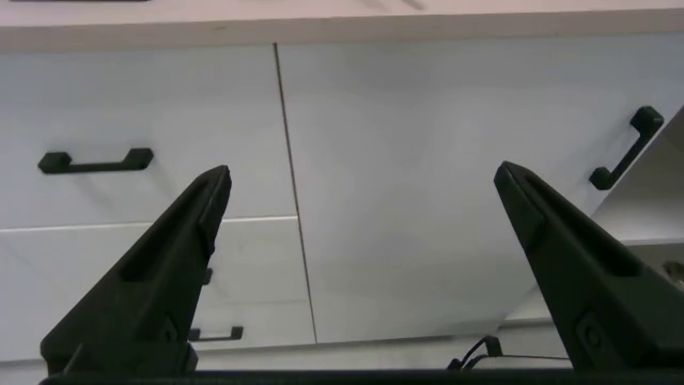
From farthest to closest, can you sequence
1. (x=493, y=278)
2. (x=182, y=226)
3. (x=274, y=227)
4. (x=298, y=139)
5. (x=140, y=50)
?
(x=493, y=278) > (x=274, y=227) > (x=298, y=139) > (x=140, y=50) > (x=182, y=226)

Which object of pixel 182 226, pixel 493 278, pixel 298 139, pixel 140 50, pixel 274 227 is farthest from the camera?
pixel 493 278

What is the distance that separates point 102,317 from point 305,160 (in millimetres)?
302

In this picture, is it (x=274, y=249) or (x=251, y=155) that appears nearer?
(x=251, y=155)

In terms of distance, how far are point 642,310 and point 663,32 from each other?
0.322 meters

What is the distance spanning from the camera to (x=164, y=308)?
0.080m

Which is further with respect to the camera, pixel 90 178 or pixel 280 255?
pixel 280 255

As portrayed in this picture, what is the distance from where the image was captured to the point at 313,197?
1.330ft

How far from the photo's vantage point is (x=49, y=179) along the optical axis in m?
0.370

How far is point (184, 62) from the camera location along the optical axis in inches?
11.08

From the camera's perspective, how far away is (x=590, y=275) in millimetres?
81

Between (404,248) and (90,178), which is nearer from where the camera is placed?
(90,178)

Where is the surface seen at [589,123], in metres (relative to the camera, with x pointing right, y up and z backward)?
(0.255, 0.077, -0.355)

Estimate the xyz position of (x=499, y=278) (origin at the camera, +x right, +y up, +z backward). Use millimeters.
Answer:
(262, -130, -573)

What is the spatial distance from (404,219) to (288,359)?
530 mm

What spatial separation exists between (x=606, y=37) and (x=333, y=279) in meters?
0.425

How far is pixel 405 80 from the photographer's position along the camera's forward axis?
0.305 meters

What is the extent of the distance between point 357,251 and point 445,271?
15.4cm

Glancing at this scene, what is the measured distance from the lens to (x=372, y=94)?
0.313 m

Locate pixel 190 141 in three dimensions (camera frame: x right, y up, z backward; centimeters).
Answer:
(-14.5, 5.6, -34.1)

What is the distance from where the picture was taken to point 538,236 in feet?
0.342

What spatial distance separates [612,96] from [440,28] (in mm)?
202

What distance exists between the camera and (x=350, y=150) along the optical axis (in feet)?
1.176
